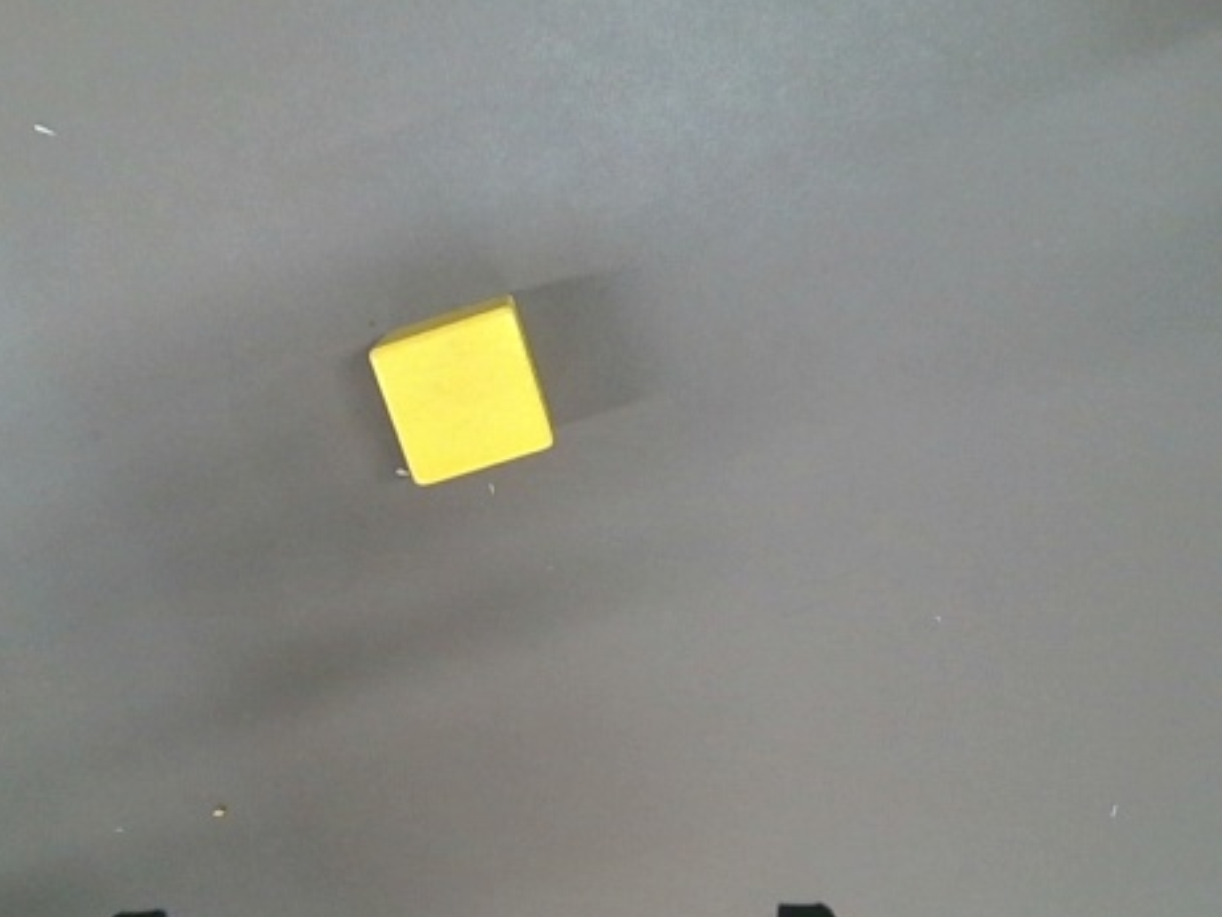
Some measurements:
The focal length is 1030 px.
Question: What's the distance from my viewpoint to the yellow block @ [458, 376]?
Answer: approx. 34.3 cm

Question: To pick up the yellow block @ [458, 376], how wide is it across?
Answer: approx. 5.0 cm

